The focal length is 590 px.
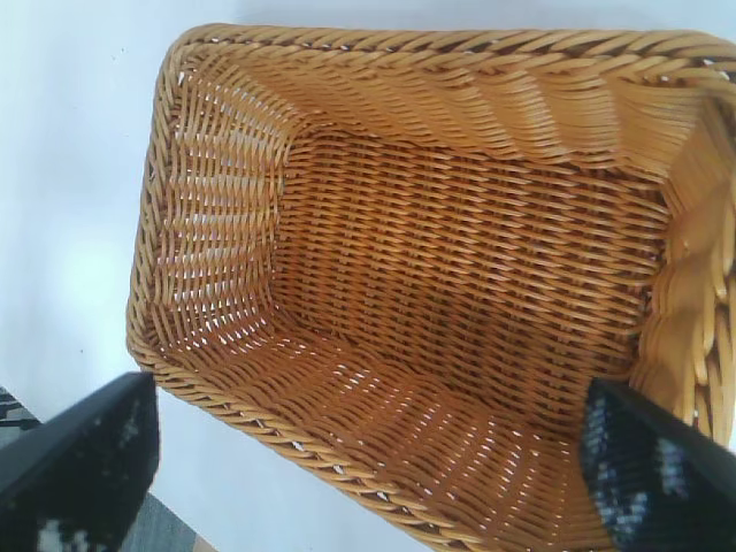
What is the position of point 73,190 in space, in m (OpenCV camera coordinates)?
(-0.249, -0.060, 0.496)

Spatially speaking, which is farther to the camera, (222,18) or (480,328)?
(222,18)

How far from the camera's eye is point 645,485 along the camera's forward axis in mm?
99

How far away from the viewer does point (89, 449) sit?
93mm

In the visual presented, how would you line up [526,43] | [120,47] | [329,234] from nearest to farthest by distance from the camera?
1. [526,43]
2. [329,234]
3. [120,47]

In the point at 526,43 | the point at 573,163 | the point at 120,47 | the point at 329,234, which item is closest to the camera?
the point at 526,43

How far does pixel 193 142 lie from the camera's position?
1.041 feet

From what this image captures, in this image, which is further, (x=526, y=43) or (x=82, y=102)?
(x=82, y=102)

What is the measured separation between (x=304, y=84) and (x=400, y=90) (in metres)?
0.058

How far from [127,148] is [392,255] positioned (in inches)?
10.01

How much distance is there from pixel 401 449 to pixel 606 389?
162 mm

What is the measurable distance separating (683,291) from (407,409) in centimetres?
13.9

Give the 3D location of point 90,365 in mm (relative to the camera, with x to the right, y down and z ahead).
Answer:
(-228, 84, 482)

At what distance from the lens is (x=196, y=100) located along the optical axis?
12.27 inches

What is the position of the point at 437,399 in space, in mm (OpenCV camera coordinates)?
(33, 70, 299)

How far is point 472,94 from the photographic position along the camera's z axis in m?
0.238

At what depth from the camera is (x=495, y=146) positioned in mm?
280

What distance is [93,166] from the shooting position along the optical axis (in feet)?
1.578

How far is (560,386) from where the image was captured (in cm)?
27.6

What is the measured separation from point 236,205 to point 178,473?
220 mm

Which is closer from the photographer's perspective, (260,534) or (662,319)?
(662,319)

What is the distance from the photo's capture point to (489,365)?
0.296m
